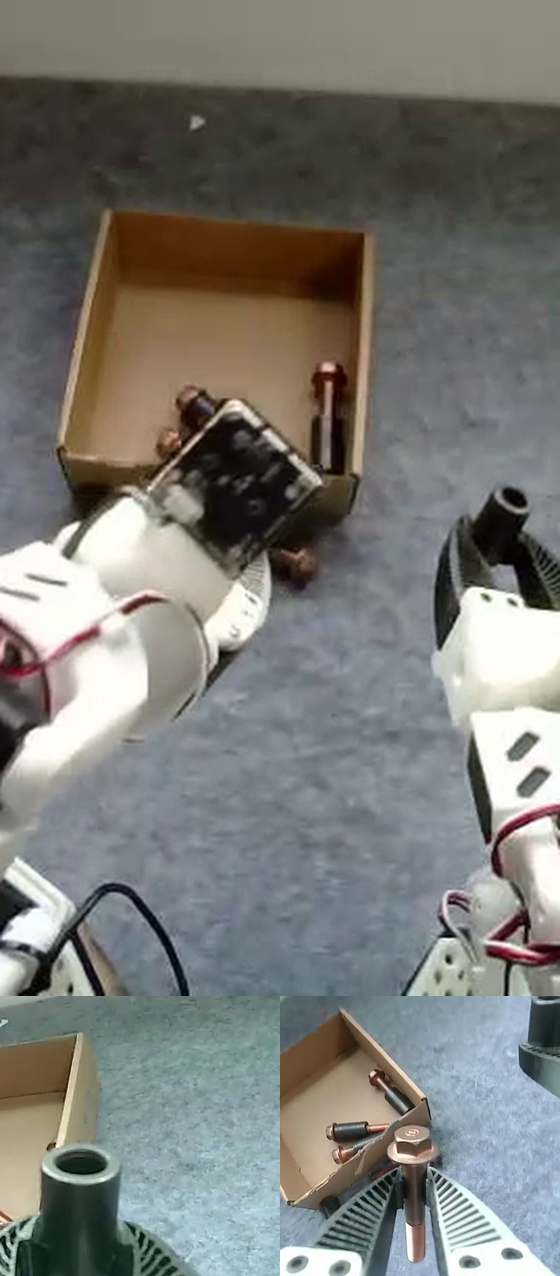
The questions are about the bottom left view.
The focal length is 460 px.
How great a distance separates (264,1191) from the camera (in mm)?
269

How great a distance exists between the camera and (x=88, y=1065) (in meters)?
0.327

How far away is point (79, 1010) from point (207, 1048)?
14.5 cm

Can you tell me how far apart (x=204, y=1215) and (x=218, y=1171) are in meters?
0.031

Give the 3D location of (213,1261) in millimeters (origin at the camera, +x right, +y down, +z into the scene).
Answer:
(38, 66, 246)

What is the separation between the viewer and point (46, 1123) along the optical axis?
342 mm

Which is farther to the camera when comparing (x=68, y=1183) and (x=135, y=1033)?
(x=135, y=1033)

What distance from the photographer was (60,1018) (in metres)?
0.443

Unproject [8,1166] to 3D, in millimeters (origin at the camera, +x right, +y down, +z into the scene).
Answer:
(-92, 22, 320)

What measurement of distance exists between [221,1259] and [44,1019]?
30.2 cm

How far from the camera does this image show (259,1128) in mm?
301

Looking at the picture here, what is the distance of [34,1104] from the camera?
14.12 inches

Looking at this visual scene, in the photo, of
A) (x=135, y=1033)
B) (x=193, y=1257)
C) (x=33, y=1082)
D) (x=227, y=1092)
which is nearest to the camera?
(x=193, y=1257)

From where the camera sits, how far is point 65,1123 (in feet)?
0.869

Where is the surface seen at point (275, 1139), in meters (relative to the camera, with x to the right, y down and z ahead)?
(0.083, 0.002, 0.293)

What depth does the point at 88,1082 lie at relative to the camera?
1.058 ft

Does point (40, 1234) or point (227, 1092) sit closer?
point (40, 1234)

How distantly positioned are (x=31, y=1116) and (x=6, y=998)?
0.185 metres

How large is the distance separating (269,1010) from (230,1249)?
0.717ft

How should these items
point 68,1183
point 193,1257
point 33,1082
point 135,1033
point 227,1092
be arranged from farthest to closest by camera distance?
point 135,1033 > point 33,1082 > point 227,1092 > point 193,1257 > point 68,1183

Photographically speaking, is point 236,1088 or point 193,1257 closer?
point 193,1257

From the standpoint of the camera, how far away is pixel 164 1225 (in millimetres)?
266

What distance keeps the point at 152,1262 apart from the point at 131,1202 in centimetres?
17.6
